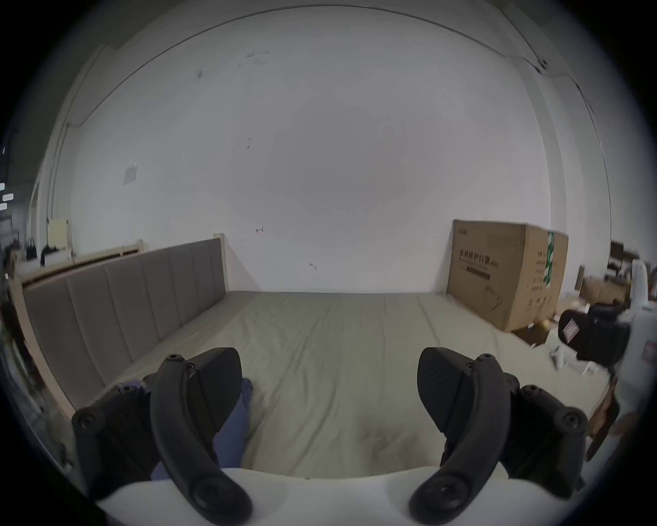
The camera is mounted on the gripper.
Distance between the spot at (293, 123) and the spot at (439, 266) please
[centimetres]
129.7cm

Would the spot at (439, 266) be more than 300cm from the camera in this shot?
no

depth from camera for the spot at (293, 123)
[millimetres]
982mm

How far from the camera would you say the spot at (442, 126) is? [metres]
0.936m

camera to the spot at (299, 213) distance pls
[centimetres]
110.2cm

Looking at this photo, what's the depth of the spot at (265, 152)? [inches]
40.4in

